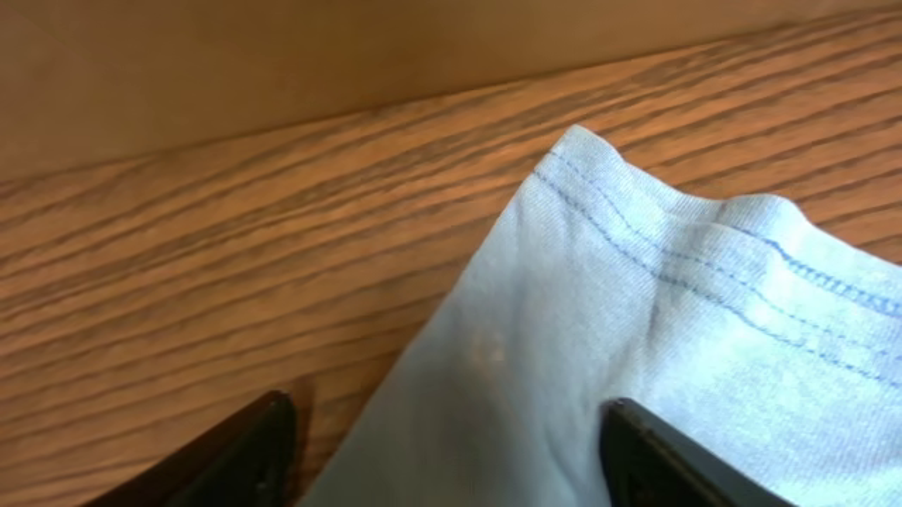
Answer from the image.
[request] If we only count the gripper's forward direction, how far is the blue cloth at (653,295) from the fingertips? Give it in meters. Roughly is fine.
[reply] 0.02
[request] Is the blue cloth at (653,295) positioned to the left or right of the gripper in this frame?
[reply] right
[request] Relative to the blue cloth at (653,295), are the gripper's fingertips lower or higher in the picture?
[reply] lower
